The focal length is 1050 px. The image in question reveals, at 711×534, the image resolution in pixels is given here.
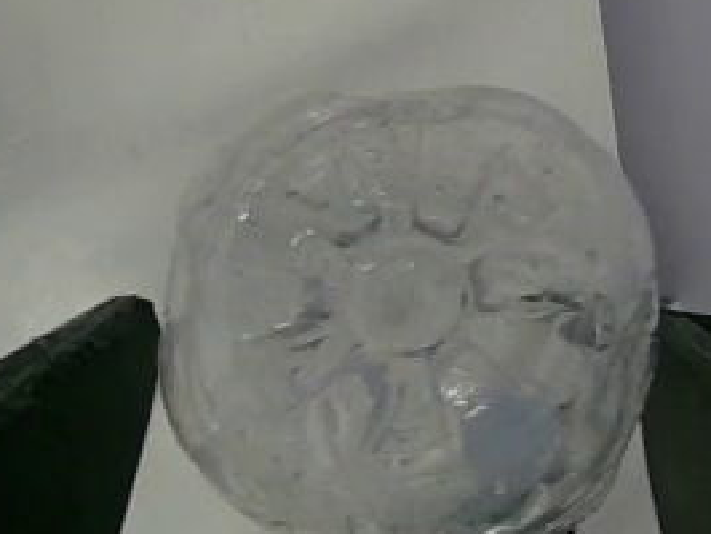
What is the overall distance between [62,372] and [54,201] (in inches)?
12.63

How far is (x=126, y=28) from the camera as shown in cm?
43.8

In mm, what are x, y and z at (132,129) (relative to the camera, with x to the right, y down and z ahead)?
(-93, -58, 447)

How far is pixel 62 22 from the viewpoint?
0.416 m

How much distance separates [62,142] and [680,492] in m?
0.347

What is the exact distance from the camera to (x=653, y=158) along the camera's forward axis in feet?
2.674

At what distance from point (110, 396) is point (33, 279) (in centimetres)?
30.3

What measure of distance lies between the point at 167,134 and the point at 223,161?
3.5 cm

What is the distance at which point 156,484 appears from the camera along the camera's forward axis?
1.600 feet

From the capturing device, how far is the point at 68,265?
43.5 centimetres

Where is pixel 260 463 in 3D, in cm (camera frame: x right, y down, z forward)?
(-1.3, 2.7, 14.8)

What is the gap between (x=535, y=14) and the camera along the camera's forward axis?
654 mm

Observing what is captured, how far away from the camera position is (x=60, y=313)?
436 mm

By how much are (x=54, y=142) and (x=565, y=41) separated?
1.246ft

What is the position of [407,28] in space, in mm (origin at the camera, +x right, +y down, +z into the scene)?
(29, -130, 565)

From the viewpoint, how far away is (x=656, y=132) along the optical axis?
0.801m

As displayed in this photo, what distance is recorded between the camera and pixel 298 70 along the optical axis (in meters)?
0.512
